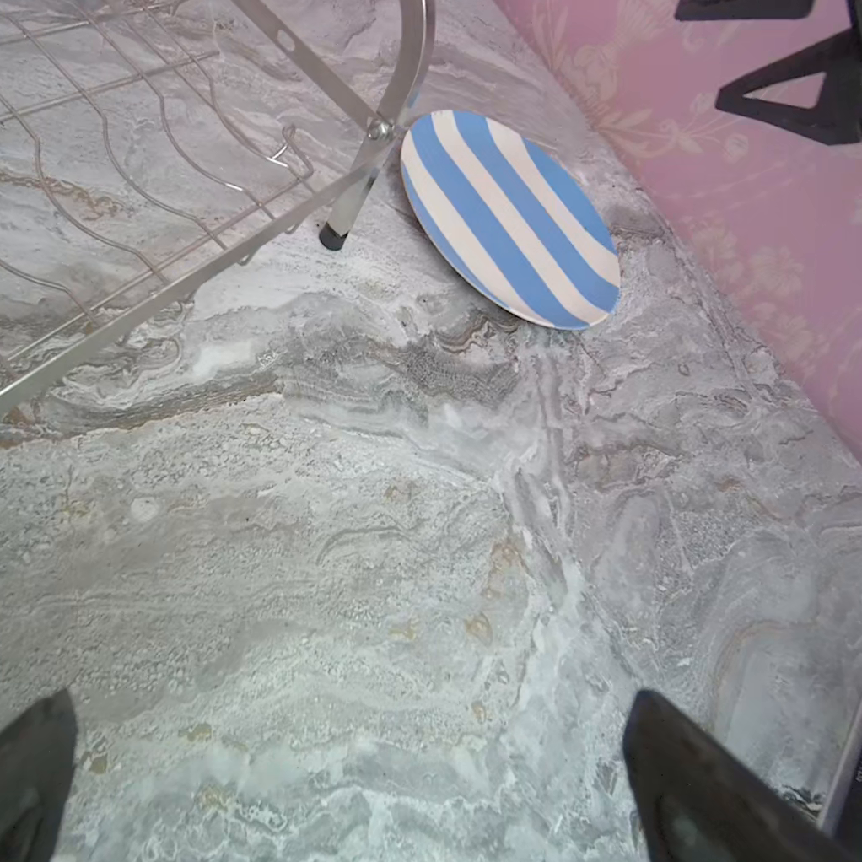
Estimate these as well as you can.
Q1. Report the horizontal and vertical correction that brings the gripper in line with the blue-white striped plate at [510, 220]. (Unit: m) A rough figure will do.
A1. Right 0.13 m and up 0.00 m

Q2. fingertips to the blue-white striped plate, forward component along the approach axis only in m? A rough figure will do.
A2. About 0.40 m

